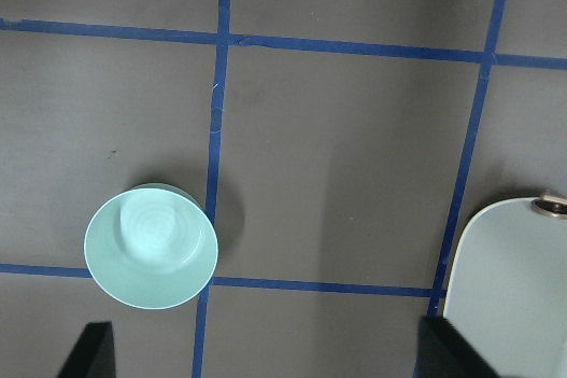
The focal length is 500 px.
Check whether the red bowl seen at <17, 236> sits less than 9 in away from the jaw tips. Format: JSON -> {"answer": null}
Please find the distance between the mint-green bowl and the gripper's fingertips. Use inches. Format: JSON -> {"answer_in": 13.3}
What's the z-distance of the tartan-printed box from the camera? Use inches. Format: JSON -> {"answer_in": null}
